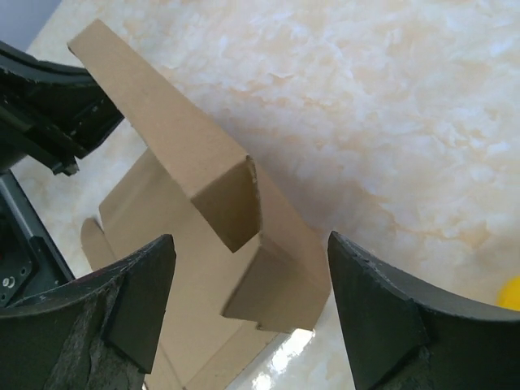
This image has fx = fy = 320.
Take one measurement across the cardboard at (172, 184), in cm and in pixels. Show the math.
True size: about 28.2 cm
Opposite edges: (96, 21), (254, 356)
Size in pixels = sqrt((254 - 96)^2 + (356 - 21)^2) = 370 px
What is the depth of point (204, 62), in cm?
36.0
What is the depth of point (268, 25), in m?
0.337
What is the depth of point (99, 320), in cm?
7.6
